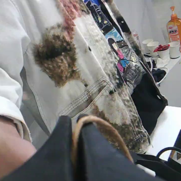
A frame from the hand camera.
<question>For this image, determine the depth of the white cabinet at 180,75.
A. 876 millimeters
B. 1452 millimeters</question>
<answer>B. 1452 millimeters</answer>
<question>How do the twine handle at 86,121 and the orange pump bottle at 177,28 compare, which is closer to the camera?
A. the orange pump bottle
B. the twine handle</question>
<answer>B. the twine handle</answer>
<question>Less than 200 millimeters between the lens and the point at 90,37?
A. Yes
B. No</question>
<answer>B. No</answer>
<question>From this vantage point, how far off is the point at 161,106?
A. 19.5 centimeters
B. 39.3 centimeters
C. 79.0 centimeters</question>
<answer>C. 79.0 centimeters</answer>
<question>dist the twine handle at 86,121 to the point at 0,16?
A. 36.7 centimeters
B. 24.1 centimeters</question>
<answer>A. 36.7 centimeters</answer>
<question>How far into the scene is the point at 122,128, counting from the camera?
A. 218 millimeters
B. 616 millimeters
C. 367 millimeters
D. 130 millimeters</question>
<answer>B. 616 millimeters</answer>
